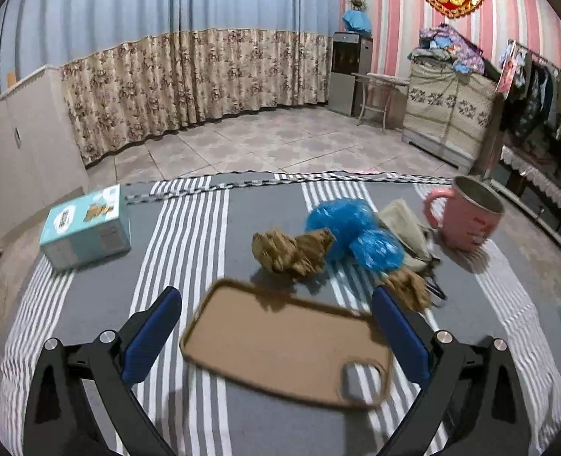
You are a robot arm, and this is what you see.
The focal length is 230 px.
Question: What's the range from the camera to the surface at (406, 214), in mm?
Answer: The depth is 215 mm.

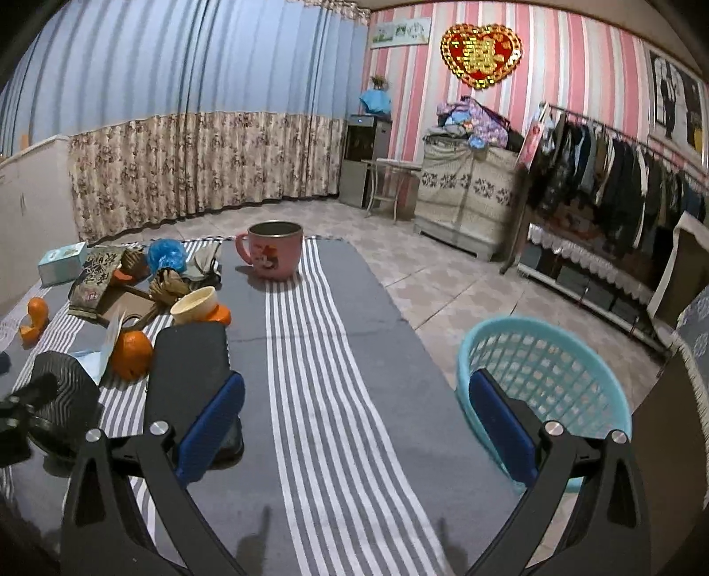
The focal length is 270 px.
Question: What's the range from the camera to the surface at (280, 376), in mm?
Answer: The depth is 231 mm.

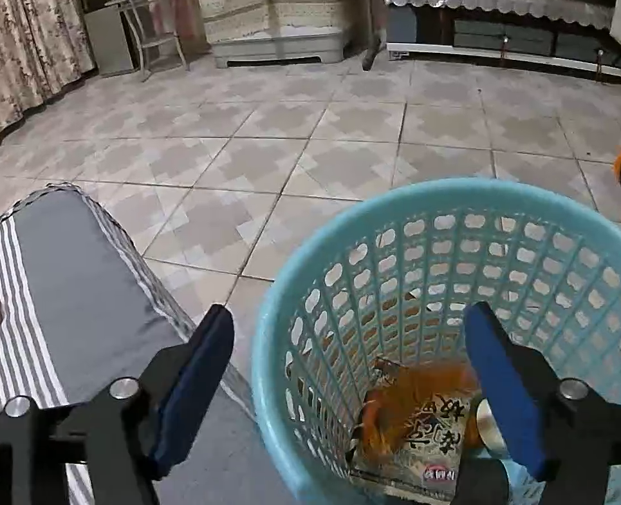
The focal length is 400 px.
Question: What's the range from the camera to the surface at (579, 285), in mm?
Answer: The depth is 247 mm.

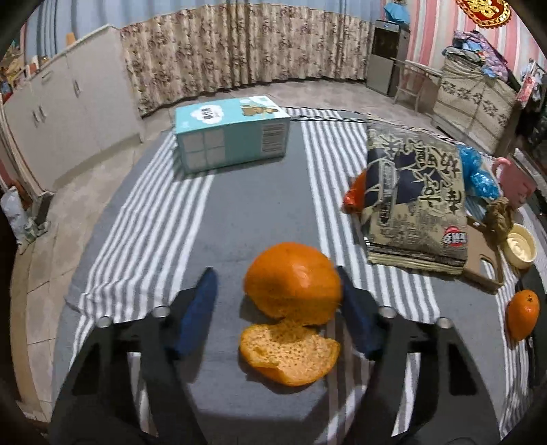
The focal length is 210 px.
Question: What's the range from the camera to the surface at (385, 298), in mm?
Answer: The depth is 117 mm.

